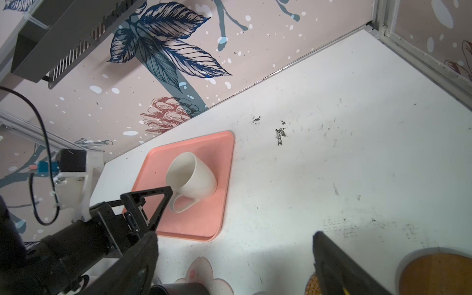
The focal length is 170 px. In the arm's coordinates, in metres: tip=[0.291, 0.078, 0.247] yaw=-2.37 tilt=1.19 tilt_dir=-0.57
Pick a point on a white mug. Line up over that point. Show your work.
White mug: at (190, 179)
Where the gripper would land: (307, 267)
Offset right in the image ≈ -0.174 m
Offset up in the image ≈ 0.139 m
Image right, in the arm's axes = (cos(yaw), sin(yaw)) = (cos(-2.37), sin(-2.37)) = (-0.717, -0.697)
Image up, in the arm's axes = (-sin(yaw), cos(yaw)) = (0.697, -0.717)
Move = offset right · image right + offset up · image up = -0.174 · (-0.717, -0.697) + 0.139 · (0.697, -0.717) = (0.222, 0.022) m
Target = tip + move = (0.291, 0.078) + (0.222, 0.022) = (0.513, 0.100) m
Length of the move = √(0.222² + 0.022²) = 0.223 m
Already lined up (within 0.02 m)? 0.223 ≥ 0.02, so no
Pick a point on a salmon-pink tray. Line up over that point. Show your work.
Salmon-pink tray: at (195, 224)
Where the gripper would land: (307, 267)
Offset right in the image ≈ -0.228 m
Offset up in the image ≈ 0.085 m
Image right, in the arm's axes = (cos(yaw), sin(yaw)) = (cos(-2.37), sin(-2.37)) = (-0.717, -0.697)
Image up, in the arm's axes = (-sin(yaw), cos(yaw)) = (0.697, -0.717)
Move = offset right · image right + offset up · image up = -0.228 · (-0.717, -0.697) + 0.085 · (0.697, -0.717) = (0.223, 0.098) m
Target = tip + move = (0.291, 0.078) + (0.223, 0.098) = (0.514, 0.176) m
Length of the move = √(0.223² + 0.098²) = 0.244 m
Already lined up (within 0.02 m)? 0.244 ≥ 0.02, so no
